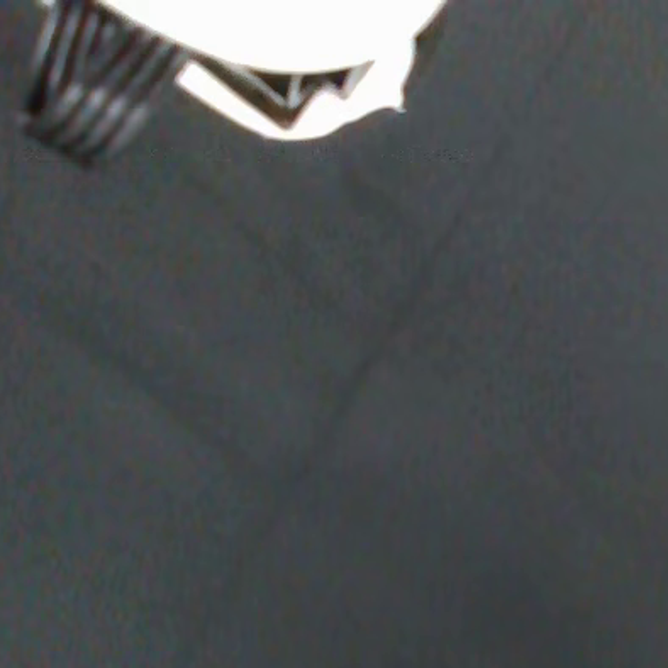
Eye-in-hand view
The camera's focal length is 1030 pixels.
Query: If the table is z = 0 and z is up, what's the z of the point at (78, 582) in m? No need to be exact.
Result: It's 0.00 m up.
